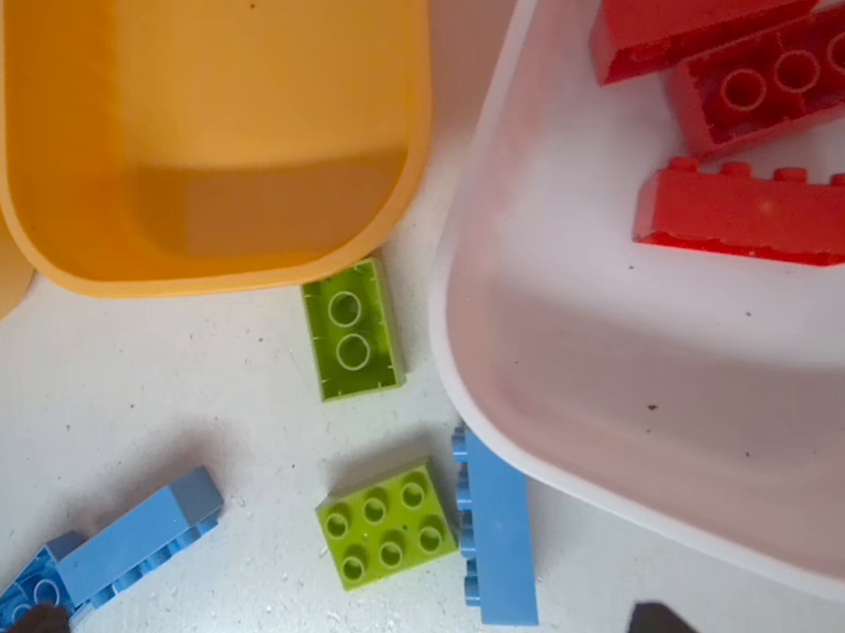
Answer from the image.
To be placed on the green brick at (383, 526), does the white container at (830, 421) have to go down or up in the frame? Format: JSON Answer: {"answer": "down"}
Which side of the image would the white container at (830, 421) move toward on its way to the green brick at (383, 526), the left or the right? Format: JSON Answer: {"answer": "left"}
